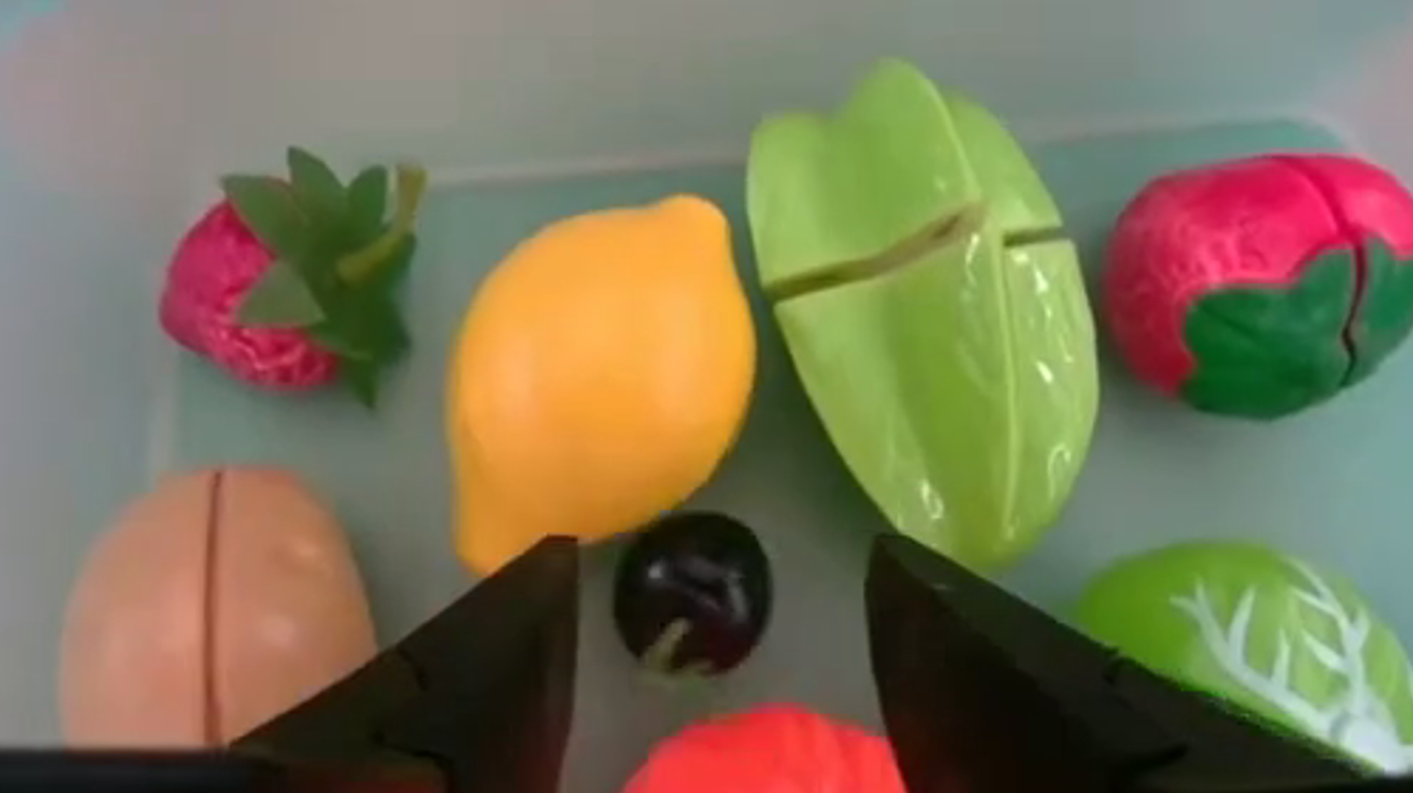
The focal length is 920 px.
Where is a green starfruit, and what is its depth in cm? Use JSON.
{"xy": [921, 295], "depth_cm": 12.9}
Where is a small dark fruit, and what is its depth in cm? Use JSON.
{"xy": [695, 593], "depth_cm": 13.7}
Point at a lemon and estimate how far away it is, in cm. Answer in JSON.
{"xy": [596, 380], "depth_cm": 12.3}
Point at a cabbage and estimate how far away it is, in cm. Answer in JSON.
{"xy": [1247, 649], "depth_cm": 11.5}
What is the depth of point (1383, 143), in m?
0.186
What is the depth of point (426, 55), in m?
0.176
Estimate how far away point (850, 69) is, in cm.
18.3
